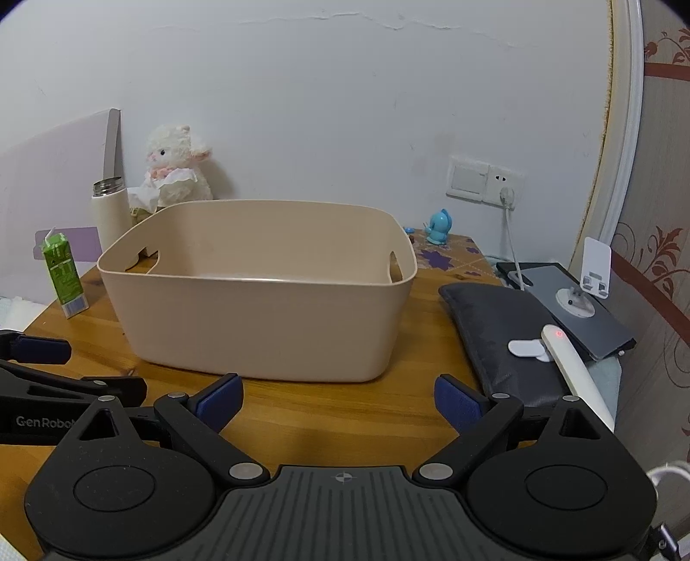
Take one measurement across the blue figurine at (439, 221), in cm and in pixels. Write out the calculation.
Physical span ≈ 7.5 cm
Edge pixels: (433, 244), (443, 208)
Span in the image = √((443 − 433)² + (244 − 208)²) = 37 px
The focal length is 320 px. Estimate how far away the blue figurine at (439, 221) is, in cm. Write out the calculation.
Depth = focal length × physical span / span in the image = 320 × 7.5 / 37 = 64.9 cm
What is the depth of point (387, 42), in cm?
48.2
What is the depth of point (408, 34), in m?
0.467
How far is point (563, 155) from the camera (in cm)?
56.6
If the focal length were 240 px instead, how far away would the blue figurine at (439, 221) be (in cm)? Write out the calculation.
Depth = focal length × physical span / span in the image = 240 × 7.5 / 37 = 48.6 cm
